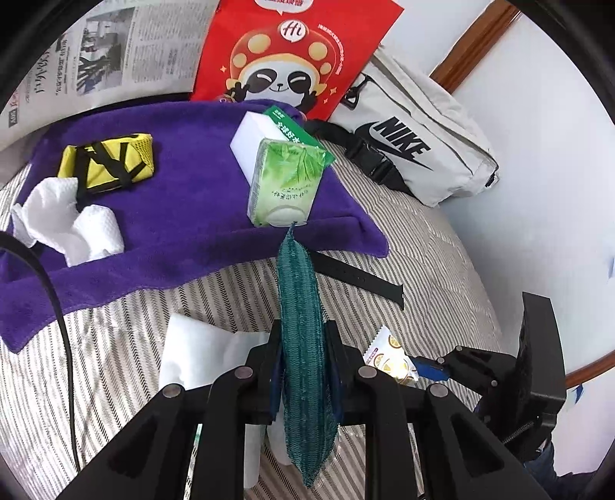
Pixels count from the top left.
camera to the surface at (139, 320) distance pls
about 0.137 meters
camera to the surface at (308, 87) distance pls
about 0.269 meters
camera to the surface at (282, 145) distance pls
about 0.162 meters
camera to the surface at (263, 246) distance pls
about 0.185 meters
camera to the surface at (478, 165) distance pls
about 0.307 meters
camera to the surface at (114, 228) distance pls
about 0.137 meters
please estimate depth for the surface at (375, 294)
about 0.240 meters
Distance from the surface at (139, 320) to the surface at (308, 87)?
about 0.349 meters
